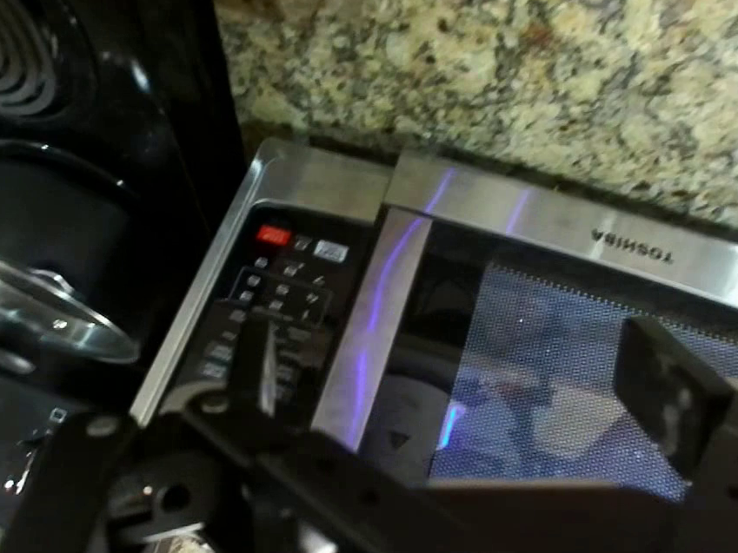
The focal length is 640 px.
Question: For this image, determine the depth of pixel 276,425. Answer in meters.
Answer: 0.109

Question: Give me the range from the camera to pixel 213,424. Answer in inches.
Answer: 4.2

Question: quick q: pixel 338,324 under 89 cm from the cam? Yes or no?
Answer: yes

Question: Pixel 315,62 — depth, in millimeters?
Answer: 407

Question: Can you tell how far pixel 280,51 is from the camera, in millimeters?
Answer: 406

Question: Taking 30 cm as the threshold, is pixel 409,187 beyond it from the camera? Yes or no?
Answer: yes

